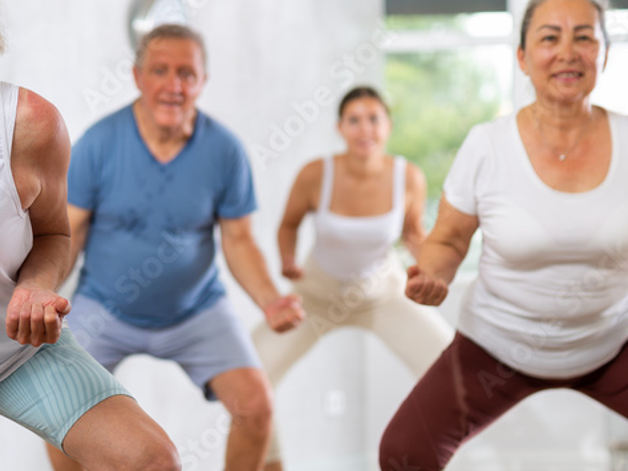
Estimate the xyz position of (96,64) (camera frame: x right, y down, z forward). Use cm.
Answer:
(-83, -65, 422)

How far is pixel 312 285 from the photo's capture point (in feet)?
13.1

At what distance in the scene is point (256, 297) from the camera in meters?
2.96

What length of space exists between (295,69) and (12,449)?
218cm

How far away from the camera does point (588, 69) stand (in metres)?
2.38

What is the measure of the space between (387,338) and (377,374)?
4.58ft

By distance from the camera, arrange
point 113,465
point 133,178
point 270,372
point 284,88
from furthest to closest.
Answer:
point 284,88, point 270,372, point 133,178, point 113,465

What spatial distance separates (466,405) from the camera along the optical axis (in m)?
2.35

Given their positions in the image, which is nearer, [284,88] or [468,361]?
[468,361]

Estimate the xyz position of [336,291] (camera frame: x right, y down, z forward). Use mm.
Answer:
(79, 200, 3961)

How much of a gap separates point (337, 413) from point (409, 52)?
190cm

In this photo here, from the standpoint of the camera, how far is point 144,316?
300cm

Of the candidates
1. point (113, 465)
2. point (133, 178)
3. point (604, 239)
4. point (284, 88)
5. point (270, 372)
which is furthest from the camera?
point (284, 88)

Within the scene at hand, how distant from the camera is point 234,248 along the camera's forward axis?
121 inches

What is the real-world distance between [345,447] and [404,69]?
1964mm

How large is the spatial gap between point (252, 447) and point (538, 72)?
4.50ft

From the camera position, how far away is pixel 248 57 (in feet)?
16.0

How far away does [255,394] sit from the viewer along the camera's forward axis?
304cm

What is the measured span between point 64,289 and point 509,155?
6.81ft

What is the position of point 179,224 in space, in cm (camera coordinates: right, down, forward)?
(-36, -3, 298)

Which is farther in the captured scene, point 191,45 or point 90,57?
point 90,57

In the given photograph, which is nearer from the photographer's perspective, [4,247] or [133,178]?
[4,247]

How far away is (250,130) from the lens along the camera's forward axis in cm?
486
